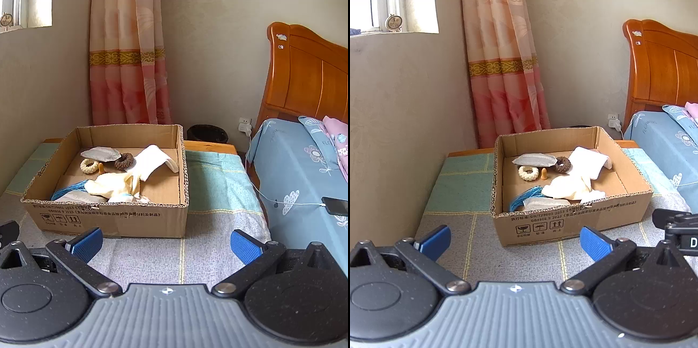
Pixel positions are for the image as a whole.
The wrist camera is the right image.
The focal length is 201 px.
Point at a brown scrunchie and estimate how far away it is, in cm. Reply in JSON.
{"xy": [561, 164], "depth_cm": 43.3}
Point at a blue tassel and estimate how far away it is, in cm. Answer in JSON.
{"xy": [524, 195], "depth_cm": 36.0}
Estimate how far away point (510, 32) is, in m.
0.67
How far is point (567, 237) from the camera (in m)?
0.31
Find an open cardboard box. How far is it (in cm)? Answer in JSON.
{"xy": [571, 225], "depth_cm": 28.6}
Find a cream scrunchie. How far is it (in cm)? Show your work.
Location: (528, 173)
Edge pixels: (518, 173), (538, 173)
Apparent span = 538 - 518 = 20 px
Real span ≈ 4.2 cm
Depth = focal length × real span / apparent span = 201 × 4.2 / 20 = 42.2 cm
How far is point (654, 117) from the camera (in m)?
0.95
